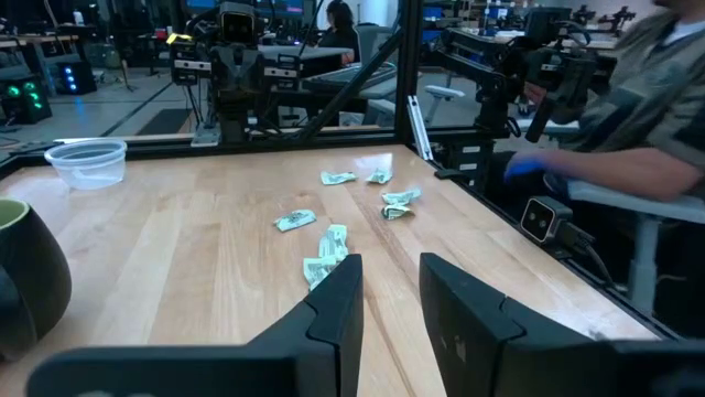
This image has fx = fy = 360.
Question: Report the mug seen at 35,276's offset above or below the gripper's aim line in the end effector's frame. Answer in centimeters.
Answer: down: 8.3 cm

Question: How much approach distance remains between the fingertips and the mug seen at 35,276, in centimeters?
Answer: 12.6 cm

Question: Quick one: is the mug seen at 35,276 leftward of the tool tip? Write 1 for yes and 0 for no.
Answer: 1

